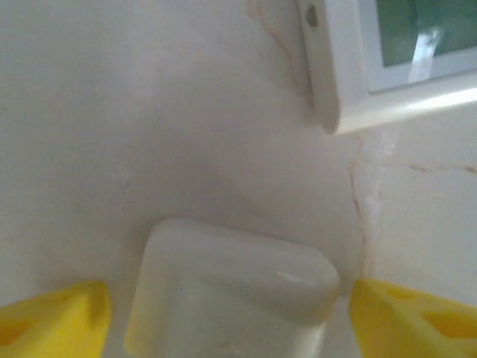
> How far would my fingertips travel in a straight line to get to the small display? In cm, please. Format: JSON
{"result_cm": 8.5}
